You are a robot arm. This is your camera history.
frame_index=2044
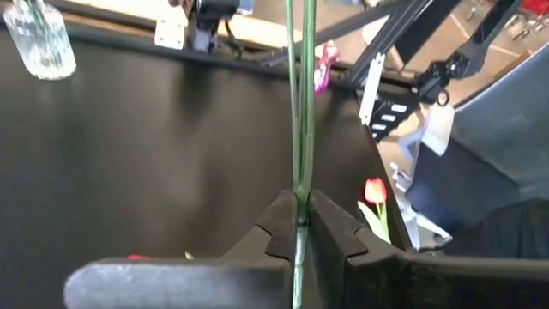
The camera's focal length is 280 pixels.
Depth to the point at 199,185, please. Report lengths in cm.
41.7

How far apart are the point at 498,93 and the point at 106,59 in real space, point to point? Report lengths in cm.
105.6

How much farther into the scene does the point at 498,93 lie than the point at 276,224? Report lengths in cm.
78.3

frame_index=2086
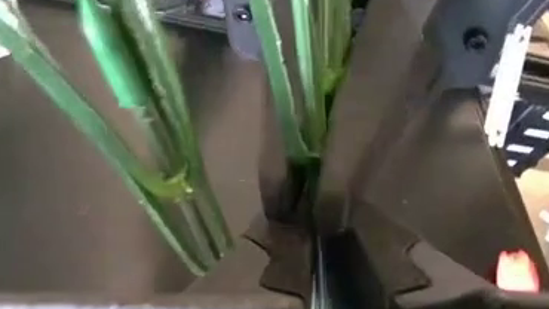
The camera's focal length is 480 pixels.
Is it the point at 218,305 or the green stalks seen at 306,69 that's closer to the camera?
point at 218,305

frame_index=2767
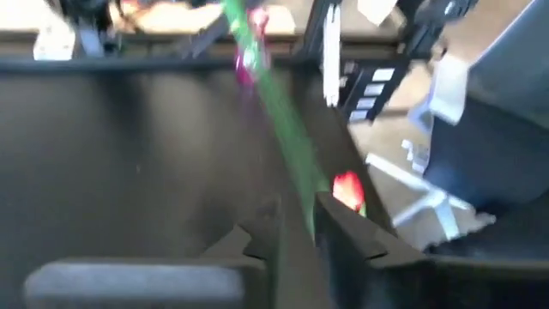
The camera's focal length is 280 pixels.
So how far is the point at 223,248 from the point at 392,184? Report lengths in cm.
134.5

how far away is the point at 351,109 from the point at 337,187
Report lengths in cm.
33.5

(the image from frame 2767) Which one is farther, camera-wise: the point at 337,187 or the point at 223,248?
point at 337,187

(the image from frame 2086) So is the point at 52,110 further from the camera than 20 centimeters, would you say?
yes

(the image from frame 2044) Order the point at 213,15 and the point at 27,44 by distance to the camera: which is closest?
point at 27,44

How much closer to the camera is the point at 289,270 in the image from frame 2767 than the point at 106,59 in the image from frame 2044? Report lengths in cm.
15.3

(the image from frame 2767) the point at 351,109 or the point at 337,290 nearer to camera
point at 337,290

